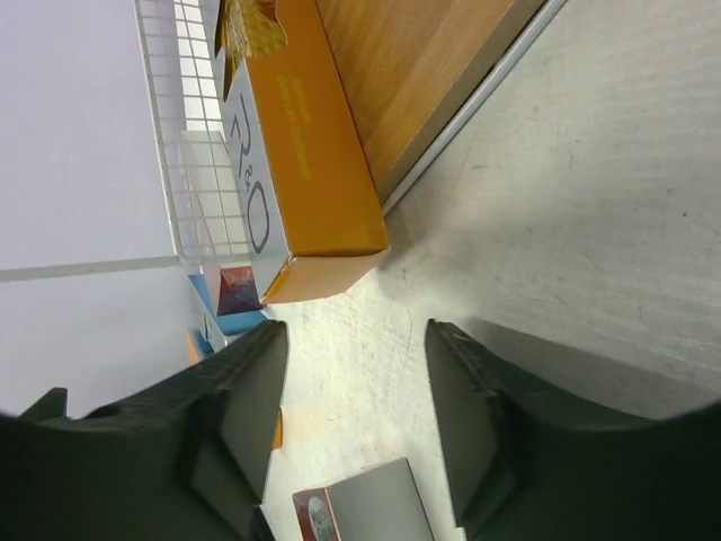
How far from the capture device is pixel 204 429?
77 millimetres

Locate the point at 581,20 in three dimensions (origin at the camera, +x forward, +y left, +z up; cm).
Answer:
(10.5, -5.3, 5.9)

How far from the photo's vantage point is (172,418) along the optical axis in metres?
0.067

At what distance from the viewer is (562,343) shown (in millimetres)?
119

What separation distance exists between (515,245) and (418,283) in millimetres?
53

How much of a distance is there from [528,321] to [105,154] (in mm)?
659

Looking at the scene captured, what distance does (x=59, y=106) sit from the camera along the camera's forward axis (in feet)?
1.911

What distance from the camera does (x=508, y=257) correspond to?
0.436 ft

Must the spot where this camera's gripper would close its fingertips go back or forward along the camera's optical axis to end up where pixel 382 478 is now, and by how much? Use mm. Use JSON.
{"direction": "forward", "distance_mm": 41}

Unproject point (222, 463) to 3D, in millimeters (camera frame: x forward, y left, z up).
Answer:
(87, 27, -39)

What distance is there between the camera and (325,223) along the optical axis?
0.148 m

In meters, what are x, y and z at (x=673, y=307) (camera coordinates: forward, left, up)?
(0.094, -0.067, -0.008)

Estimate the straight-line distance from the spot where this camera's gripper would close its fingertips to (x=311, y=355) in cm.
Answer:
15.0

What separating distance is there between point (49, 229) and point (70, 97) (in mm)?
180

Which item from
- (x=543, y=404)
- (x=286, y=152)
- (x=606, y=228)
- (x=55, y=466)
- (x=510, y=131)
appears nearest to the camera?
(x=55, y=466)

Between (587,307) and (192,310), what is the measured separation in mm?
680

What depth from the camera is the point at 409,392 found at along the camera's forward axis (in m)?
0.190

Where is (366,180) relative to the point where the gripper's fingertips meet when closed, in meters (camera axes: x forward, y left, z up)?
(0.015, -0.006, 0.051)

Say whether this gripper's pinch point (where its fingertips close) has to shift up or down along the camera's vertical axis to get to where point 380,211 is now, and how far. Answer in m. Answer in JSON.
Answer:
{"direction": "up", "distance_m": 0.040}

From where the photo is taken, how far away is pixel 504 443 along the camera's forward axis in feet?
0.247

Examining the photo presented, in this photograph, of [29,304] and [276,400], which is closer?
[276,400]

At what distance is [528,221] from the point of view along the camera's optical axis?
125 millimetres

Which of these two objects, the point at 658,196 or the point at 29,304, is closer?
the point at 658,196

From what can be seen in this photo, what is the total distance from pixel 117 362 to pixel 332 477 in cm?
51.8

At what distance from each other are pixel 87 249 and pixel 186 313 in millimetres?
169

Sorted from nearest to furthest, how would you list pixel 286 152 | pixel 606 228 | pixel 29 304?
pixel 606 228, pixel 286 152, pixel 29 304
